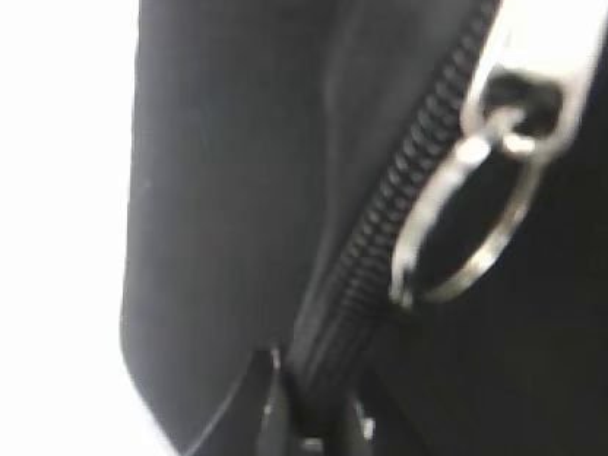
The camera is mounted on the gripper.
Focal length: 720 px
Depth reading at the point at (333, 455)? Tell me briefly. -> Roughly 3.9 inches.
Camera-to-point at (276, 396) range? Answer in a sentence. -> I'd say 4.0 inches.
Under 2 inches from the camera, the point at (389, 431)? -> No
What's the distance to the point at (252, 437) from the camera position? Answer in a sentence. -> The camera is 3.5 inches from the point at (252, 437).
